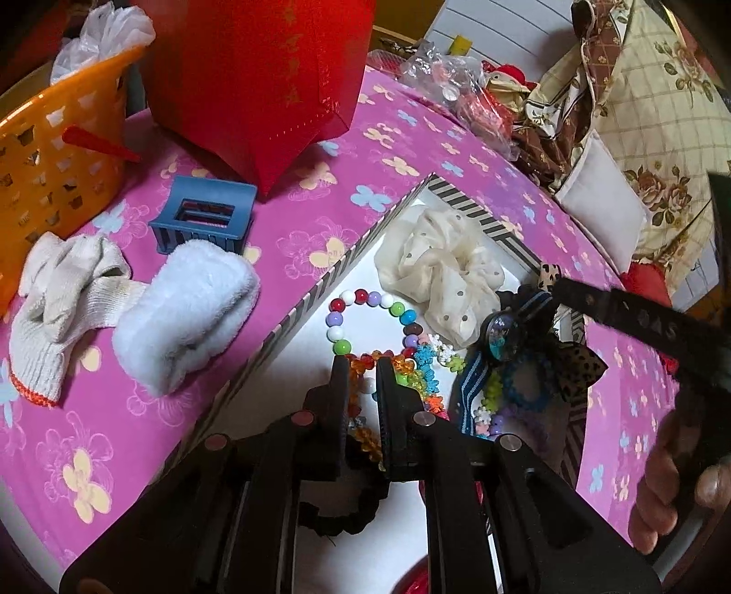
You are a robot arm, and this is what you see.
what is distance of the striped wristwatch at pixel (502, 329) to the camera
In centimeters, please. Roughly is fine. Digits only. 19
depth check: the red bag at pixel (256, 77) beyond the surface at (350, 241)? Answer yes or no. no
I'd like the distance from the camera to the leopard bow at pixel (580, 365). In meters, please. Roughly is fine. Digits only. 0.18
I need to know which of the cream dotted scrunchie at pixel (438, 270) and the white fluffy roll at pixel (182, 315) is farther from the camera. cream dotted scrunchie
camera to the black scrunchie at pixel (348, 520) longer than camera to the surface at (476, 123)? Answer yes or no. no
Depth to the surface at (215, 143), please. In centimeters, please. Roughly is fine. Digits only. 16
